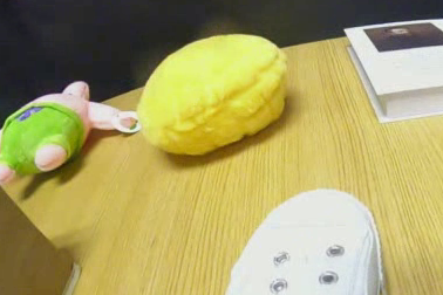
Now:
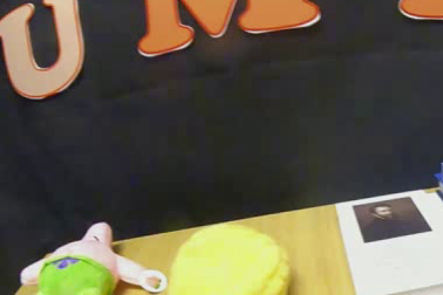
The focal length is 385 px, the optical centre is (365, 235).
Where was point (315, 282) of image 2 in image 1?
[320, 95]
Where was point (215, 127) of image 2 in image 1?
out of view
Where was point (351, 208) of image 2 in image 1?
[361, 31]
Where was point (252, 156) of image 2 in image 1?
[248, 1]
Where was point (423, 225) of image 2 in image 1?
out of view
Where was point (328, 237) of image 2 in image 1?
[336, 60]
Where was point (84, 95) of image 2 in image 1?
out of view
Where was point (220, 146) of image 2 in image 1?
out of view
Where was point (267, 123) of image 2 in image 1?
out of view
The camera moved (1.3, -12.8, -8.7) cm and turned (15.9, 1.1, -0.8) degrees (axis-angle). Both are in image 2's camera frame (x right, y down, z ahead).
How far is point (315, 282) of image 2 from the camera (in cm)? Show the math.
Match in image 1: (320, 95)
Lens distortion: too large to triangulate
Depth ~ 52.3 cm
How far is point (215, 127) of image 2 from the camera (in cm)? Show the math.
Match in image 1: out of view, so can't triangulate
Depth ~ 67.4 cm
